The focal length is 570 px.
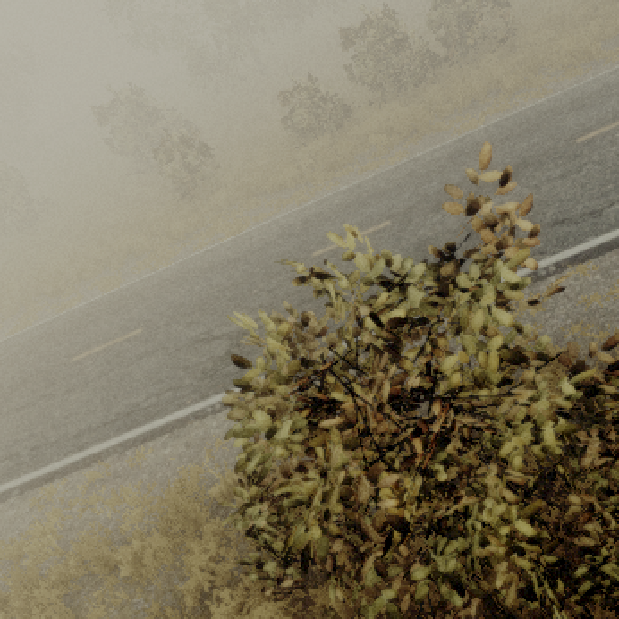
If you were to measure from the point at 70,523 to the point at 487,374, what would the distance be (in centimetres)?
788

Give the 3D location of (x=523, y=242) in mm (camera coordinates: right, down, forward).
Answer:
(1595, -481, 4195)

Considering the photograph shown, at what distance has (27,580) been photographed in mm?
7586

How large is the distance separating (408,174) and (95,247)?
1135 centimetres

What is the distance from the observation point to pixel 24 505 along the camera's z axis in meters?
9.95

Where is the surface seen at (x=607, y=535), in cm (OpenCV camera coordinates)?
(206, 155, 352)

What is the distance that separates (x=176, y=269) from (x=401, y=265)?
12.5 m

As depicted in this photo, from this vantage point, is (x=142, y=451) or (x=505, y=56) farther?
(x=505, y=56)

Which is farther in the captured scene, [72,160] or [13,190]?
[72,160]

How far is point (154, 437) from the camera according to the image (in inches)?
387

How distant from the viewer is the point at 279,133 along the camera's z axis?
76.5 feet

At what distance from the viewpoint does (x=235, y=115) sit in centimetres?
3005

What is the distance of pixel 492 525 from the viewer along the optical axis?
354cm

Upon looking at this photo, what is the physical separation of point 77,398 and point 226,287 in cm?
377

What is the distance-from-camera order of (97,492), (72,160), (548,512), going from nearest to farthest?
1. (548,512)
2. (97,492)
3. (72,160)

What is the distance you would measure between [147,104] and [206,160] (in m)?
7.40

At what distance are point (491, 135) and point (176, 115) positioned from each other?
17.2m

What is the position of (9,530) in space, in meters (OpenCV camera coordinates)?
(-4.77, 3.63, 9.55)

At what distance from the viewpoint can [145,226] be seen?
20708mm

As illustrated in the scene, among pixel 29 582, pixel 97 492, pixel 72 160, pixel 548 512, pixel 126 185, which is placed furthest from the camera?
pixel 72 160

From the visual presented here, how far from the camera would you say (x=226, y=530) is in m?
7.30

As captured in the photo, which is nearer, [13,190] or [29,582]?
[29,582]
